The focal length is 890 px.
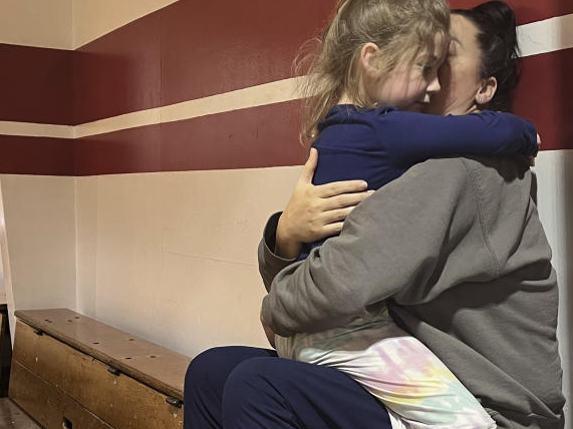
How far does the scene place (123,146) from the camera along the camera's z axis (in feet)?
11.0

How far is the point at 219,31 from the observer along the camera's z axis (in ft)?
8.65

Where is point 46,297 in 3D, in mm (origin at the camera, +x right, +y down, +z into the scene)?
(-1017, 352, 3766)

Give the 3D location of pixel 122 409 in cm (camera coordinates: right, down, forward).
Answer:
(-46, 55, 250)

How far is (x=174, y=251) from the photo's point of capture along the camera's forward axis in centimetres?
297

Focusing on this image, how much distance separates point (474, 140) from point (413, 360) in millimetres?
329

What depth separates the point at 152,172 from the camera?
310 centimetres

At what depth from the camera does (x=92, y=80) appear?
3618 mm

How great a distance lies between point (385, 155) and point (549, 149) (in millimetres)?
361

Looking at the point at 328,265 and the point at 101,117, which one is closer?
the point at 328,265

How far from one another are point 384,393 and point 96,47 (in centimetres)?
266

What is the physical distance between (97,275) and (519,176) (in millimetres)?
2585

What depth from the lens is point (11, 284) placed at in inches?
146

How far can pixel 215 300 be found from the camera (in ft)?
8.85

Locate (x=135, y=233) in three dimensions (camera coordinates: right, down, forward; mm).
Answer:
(-551, 68, 3255)

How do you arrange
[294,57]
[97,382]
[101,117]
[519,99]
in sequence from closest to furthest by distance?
[519,99] → [294,57] → [97,382] → [101,117]

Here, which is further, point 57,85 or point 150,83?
point 57,85

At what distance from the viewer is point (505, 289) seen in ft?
4.45

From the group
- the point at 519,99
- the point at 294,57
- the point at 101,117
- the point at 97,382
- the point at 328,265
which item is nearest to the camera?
the point at 328,265

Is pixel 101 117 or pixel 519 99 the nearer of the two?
pixel 519 99

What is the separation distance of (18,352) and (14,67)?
3.87ft

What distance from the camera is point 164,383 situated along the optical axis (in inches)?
90.1

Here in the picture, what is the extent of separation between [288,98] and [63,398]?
4.58 ft
